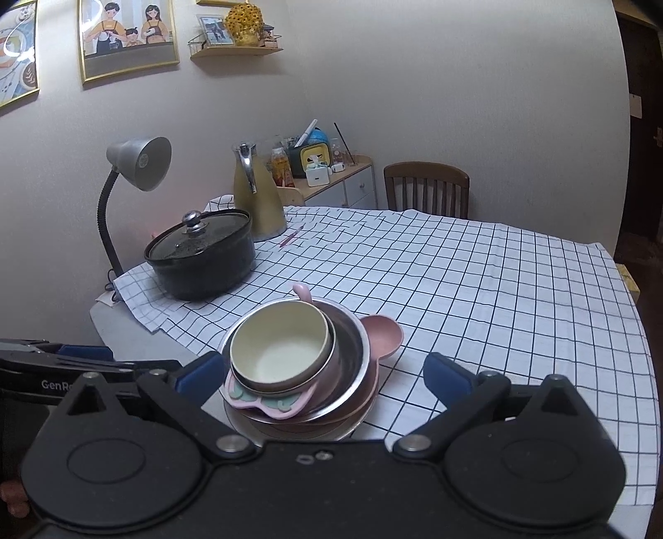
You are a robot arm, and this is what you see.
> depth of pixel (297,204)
109.0 cm
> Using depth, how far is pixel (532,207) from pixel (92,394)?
151.2 cm
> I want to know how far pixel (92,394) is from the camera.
7.0 cm
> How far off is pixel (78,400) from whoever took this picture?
6.3 cm
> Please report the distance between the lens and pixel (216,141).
109.0 cm
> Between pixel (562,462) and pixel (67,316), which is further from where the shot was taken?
Pixel (67,316)
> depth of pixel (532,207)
113.6 cm
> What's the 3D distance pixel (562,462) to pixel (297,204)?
110.7 cm
